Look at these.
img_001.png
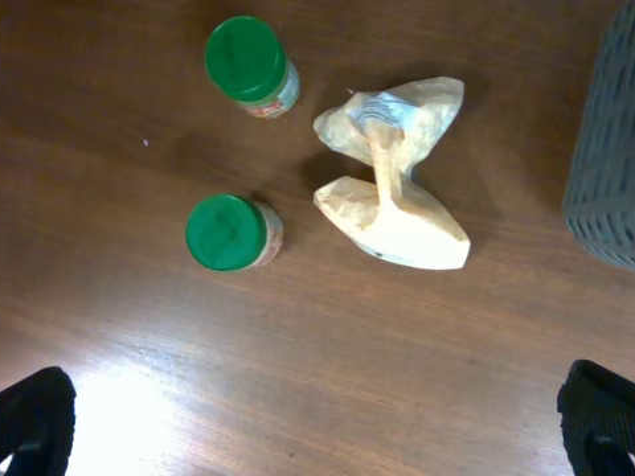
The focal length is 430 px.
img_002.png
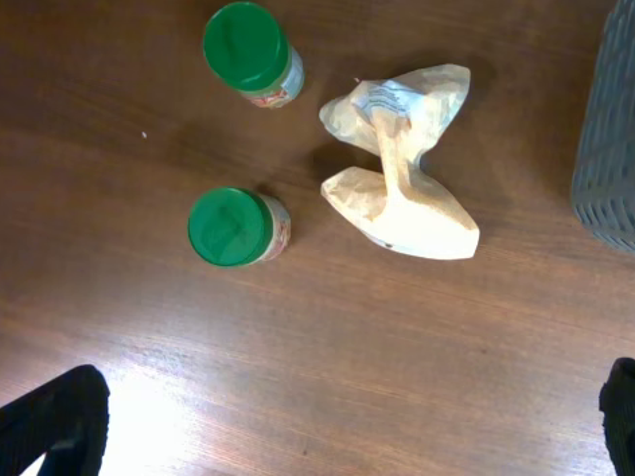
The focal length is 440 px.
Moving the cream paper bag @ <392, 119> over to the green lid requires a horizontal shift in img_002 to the left.
